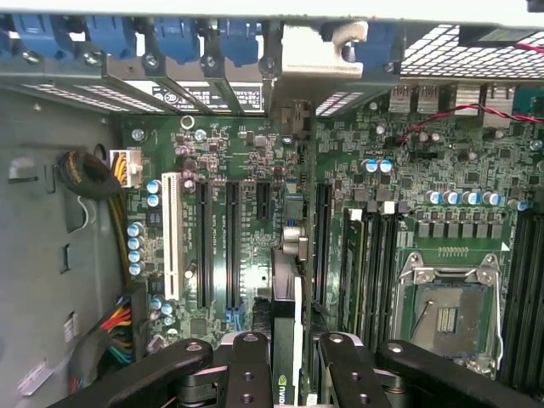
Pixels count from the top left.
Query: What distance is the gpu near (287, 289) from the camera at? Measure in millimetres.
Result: 135
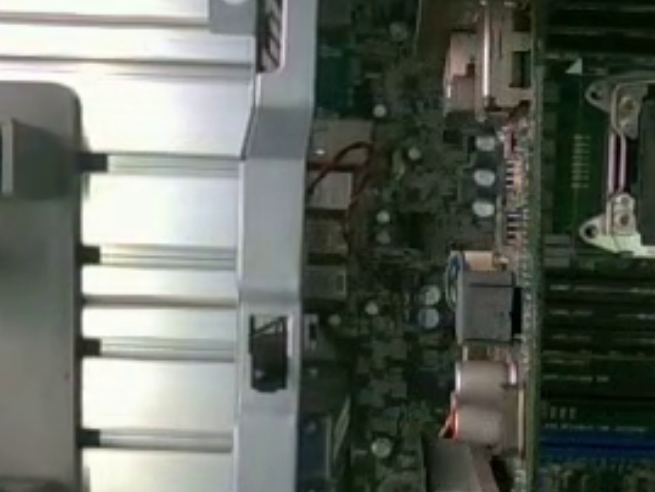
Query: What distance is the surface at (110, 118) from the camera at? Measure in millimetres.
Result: 427
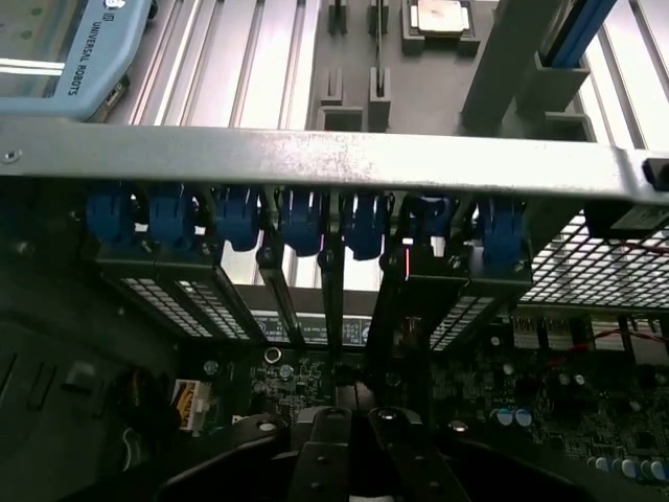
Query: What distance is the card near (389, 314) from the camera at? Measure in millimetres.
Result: 164
